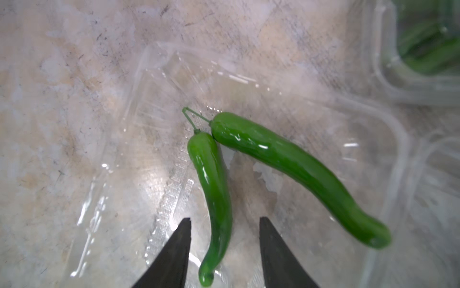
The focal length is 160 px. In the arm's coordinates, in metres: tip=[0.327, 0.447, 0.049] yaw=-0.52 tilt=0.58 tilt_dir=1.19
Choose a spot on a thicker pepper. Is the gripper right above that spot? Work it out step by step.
Thicker pepper: at (294, 159)
Spot straight below the gripper: (225, 227)
Gap right in the image ≈ 0.037 m
Gap up in the image ≈ 0.040 m
Image right, in the arm's axes = (cos(yaw), sin(yaw)) = (cos(-0.52), sin(-0.52)) = (0.868, -0.497)
Image up, in the arm's axes = (-sin(yaw), cos(yaw)) = (0.497, 0.868)
Move = gap right * image right + gap up * image up = 0.037 * (0.868, -0.497) + 0.040 * (0.497, 0.868) = (0.052, 0.016) m
Goal = tip + move = (0.327, 0.447) + (0.052, 0.016) = (0.379, 0.463) m
Distance to move = sqrt(0.052^2 + 0.016^2) = 0.054 m
Lined up (within 0.02 m)? 0.054 >= 0.02, so no
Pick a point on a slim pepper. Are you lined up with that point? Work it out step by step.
Slim pepper: at (214, 179)
Spot straight below the gripper: (225, 227)
Gap right in the image ≈ -0.006 m
Gap up in the image ≈ 0.028 m
Image right, in the arm's axes = (cos(yaw), sin(yaw)) = (cos(-0.52), sin(-0.52)) = (0.868, -0.497)
Image up, in the arm's axes = (-sin(yaw), cos(yaw)) = (0.497, 0.868)
Move = gap right * image right + gap up * image up = -0.006 * (0.868, -0.497) + 0.028 * (0.497, 0.868) = (0.009, 0.027) m
Goal = tip + move = (0.327, 0.447) + (0.009, 0.027) = (0.336, 0.474) m
Distance to move = sqrt(0.009^2 + 0.027^2) = 0.028 m
Lined up (within 0.02 m)? 0.028 >= 0.02, so no
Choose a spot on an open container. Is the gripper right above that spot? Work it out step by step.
Open container: at (159, 82)
Spot straight below the gripper: (225, 227)
Gap right in the image ≈ -0.059 m
Gap up in the image ≈ 0.100 m
Image right, in the arm's axes = (cos(yaw), sin(yaw)) = (cos(-0.52), sin(-0.52)) = (0.868, -0.497)
Image up, in the arm's axes = (-sin(yaw), cos(yaw)) = (0.497, 0.868)
Move = gap right * image right + gap up * image up = -0.059 * (0.868, -0.497) + 0.100 * (0.497, 0.868) = (-0.002, 0.116) m
Goal = tip + move = (0.327, 0.447) + (-0.002, 0.116) = (0.325, 0.563) m
Distance to move = sqrt((-0.002)^2 + 0.116^2) = 0.116 m
Lined up (within 0.02 m)? 0.116 >= 0.02, so no
